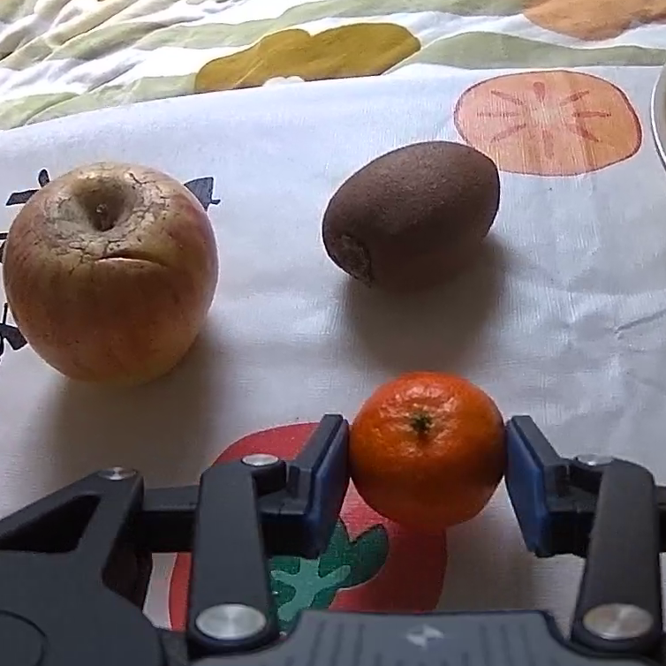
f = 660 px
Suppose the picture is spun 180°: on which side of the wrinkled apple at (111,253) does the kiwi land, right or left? Left
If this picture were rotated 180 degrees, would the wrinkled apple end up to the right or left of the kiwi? Right
